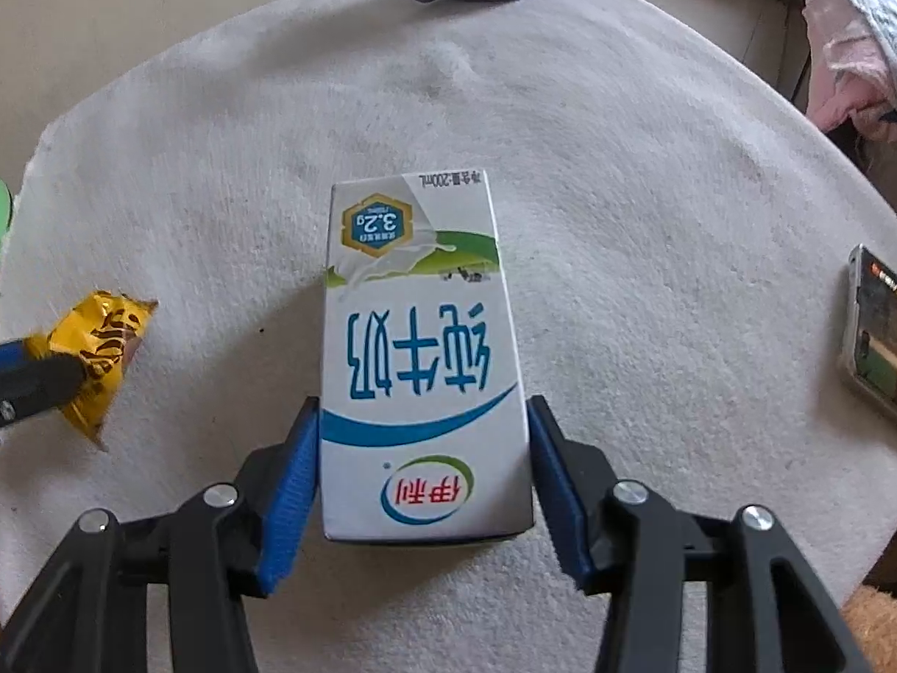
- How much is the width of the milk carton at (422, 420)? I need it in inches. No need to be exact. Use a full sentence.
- The milk carton at (422, 420) measures 2in across.
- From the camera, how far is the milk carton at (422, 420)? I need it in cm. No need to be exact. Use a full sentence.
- The milk carton at (422, 420) appears at a camera distance of 10cm.
